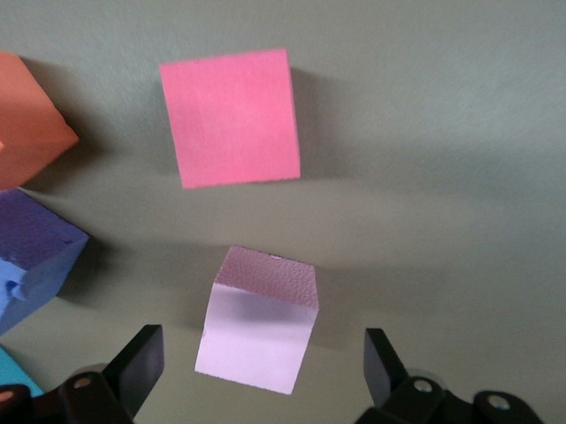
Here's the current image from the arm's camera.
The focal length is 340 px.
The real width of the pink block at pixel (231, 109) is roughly 6 cm.
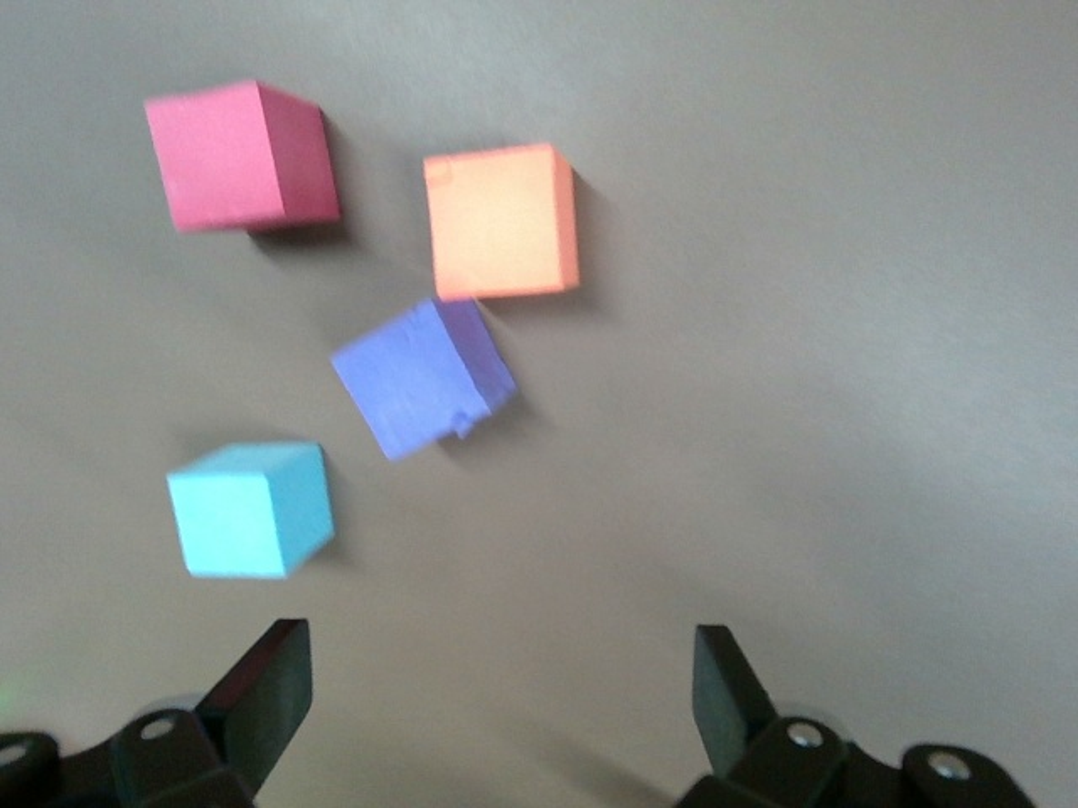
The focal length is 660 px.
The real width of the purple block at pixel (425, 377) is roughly 8 cm.
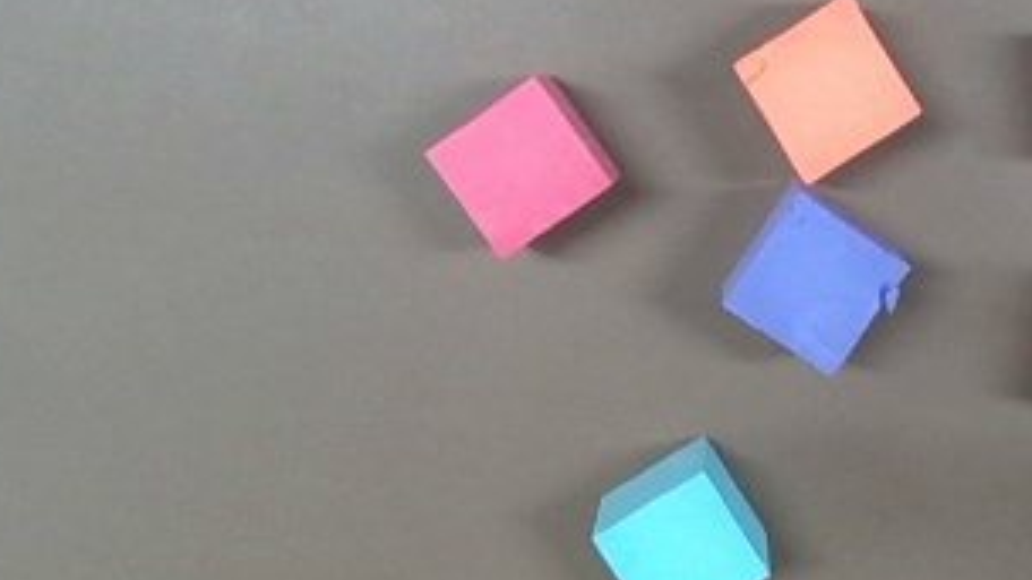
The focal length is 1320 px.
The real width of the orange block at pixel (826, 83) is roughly 6 cm.
